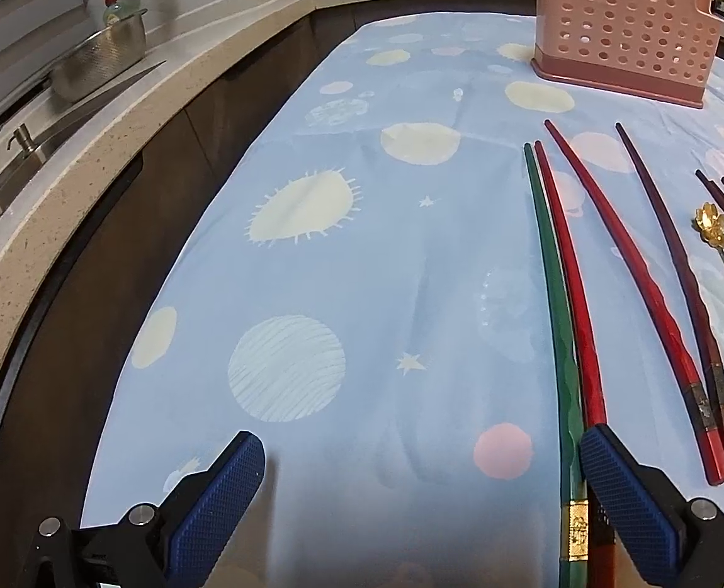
The camera depth at the spot at pixel (245, 183) is 242 mm.
The spot at pixel (454, 177) has a depth from the camera of 202 mm.
The depth of the spot at pixel (445, 352) is 139 mm.
Looking at the spot at pixel (148, 415) and the spot at pixel (177, 53), the one further back is the spot at pixel (177, 53).
The distance of the spot at pixel (454, 177) from the spot at pixel (559, 56) is about 202 mm.
The spot at pixel (559, 56) lies at roughly 265 mm from the camera.
